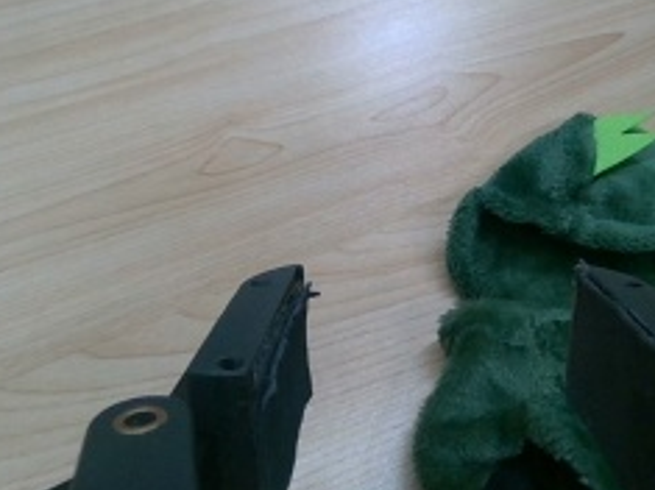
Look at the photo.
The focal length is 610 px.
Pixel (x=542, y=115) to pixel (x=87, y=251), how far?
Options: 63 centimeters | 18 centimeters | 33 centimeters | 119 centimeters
18 centimeters

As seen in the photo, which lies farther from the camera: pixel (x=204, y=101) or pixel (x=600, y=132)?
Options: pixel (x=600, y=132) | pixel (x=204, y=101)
pixel (x=204, y=101)

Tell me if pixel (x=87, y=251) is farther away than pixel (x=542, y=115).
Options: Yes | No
No

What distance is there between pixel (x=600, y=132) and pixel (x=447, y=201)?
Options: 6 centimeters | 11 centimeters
6 centimeters

